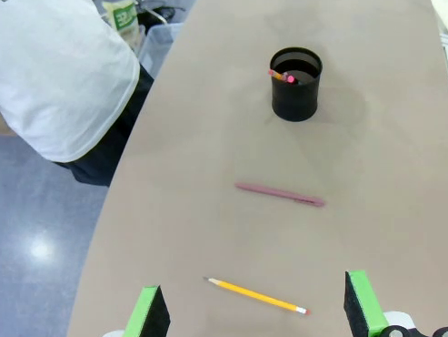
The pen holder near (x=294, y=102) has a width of 2.8in.
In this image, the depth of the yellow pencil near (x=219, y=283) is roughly 18.4in.
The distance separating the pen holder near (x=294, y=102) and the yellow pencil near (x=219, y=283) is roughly 12.0in.
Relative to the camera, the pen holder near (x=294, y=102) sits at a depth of 20.2in.
